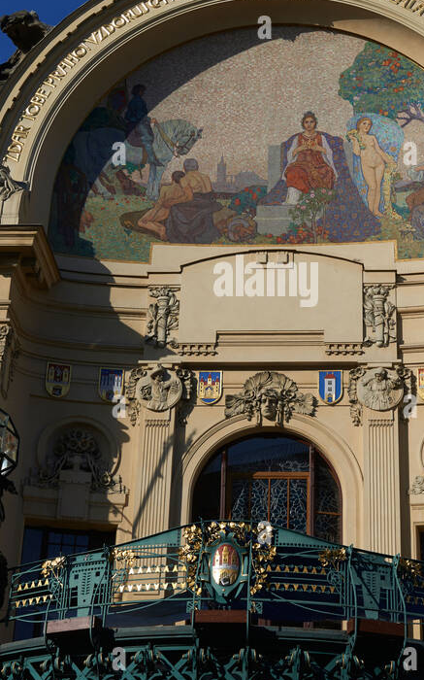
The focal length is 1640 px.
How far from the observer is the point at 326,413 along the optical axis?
23.8 metres

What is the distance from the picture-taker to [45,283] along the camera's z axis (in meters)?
24.3

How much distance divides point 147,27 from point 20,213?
3.90 m

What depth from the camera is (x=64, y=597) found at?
60.5 feet

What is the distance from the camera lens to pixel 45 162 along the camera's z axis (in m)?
25.2

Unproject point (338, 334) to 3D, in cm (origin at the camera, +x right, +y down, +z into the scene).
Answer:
(186, -8, 2408)

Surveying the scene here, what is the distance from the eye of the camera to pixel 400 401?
2357 cm

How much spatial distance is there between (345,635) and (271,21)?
1229cm

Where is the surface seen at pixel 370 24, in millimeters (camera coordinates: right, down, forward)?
(2515, -5010, 25922)

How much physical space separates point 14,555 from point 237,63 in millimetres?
8834

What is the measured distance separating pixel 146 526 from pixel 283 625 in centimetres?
346

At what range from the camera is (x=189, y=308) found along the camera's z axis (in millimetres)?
24458

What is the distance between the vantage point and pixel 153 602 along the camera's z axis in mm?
17632

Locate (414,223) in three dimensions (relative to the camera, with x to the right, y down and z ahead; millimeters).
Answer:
(3101, -1774, 24929)

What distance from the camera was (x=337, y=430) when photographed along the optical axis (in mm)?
23590

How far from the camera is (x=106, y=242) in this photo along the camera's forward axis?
82.9 feet

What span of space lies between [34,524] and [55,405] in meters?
1.81

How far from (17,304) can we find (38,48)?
427 cm
